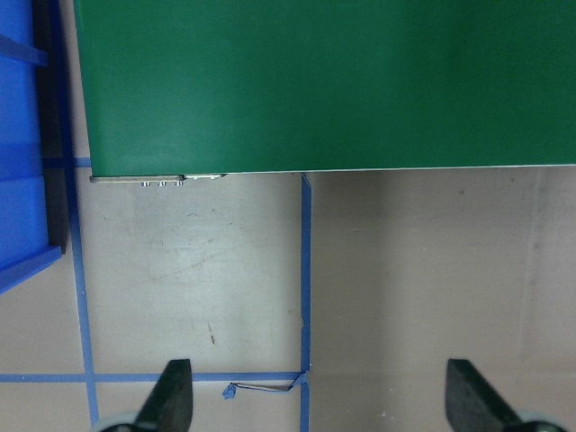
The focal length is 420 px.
(1) So how far away from us is the surface at x=82, y=26 in this picture? Roughly is fine.
Solution: Depth: 33 cm.
(2) Is the surface at x=247, y=300 or is the surface at x=205, y=141 the farther one from the camera?
Solution: Farther: the surface at x=247, y=300
(3) How far from the camera would you say the surface at x=8, y=227 is? Roughly is fine.
Solution: Roughly 36 cm from the viewpoint.
(4) Is the surface at x=347, y=13 located more distant from the camera compared to the surface at x=264, y=201? Write 1 for yes and 0 for no.
Solution: 0
(5) Looking at this photo, what's the depth of the surface at x=106, y=333? Roughly is fine.
Solution: Close to 45 cm.
(6) In the actual world, the surface at x=8, y=227 is how far from the surface at x=205, y=141? Roughly is fine.
Solution: Close to 19 cm.
